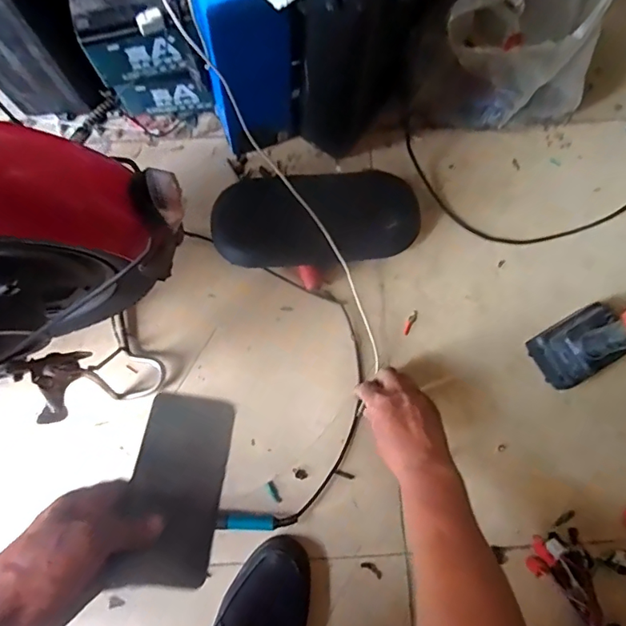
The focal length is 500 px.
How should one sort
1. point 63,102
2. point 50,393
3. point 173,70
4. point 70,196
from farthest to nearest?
1. point 63,102
2. point 173,70
3. point 50,393
4. point 70,196

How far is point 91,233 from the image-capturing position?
40.3cm

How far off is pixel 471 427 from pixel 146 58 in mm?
636

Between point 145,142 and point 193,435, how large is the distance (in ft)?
1.600

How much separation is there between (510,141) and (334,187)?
27.9 cm

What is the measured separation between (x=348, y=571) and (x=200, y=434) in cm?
30.4

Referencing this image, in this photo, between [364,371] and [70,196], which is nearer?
[70,196]

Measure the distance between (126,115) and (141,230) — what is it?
421 millimetres

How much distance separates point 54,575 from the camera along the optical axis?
13.12 inches

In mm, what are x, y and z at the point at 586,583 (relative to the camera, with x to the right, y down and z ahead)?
(327, 324, 599)

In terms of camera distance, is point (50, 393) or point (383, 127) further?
point (383, 127)

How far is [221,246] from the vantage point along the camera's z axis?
0.686m

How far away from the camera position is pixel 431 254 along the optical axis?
0.726 meters

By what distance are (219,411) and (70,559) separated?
184 millimetres

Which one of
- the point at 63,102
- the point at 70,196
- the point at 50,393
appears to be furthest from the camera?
the point at 63,102

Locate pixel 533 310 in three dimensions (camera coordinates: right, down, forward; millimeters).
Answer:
(306, -3, 695)

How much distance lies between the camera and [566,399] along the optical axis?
2.198ft

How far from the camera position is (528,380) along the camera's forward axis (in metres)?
0.677

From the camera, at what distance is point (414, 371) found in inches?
26.88

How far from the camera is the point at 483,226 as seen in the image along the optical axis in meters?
0.731

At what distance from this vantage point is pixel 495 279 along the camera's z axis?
0.711m

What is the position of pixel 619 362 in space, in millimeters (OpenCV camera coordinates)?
(410, 66, 668)

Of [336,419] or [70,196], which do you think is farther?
[336,419]
